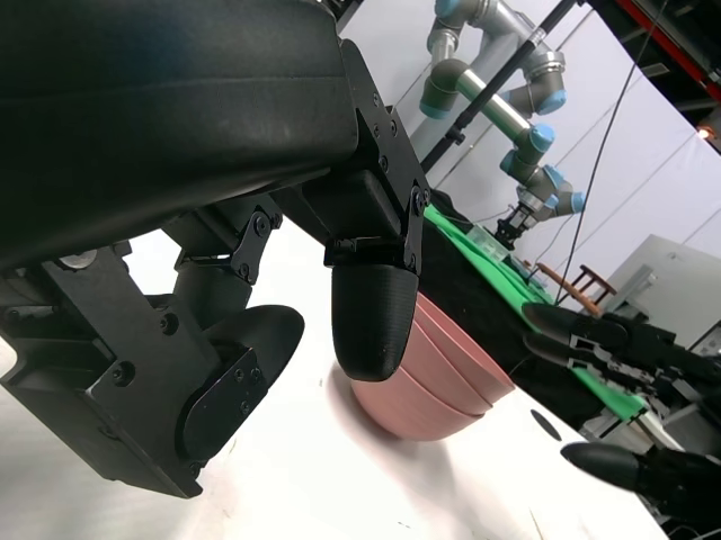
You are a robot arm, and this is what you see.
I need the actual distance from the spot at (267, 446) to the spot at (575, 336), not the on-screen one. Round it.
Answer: 19 centimetres
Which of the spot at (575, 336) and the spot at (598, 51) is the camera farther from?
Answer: the spot at (598, 51)
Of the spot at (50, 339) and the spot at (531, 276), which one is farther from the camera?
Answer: the spot at (531, 276)
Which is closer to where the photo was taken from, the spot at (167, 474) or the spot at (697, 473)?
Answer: the spot at (167, 474)
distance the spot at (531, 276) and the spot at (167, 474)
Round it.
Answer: 153 centimetres
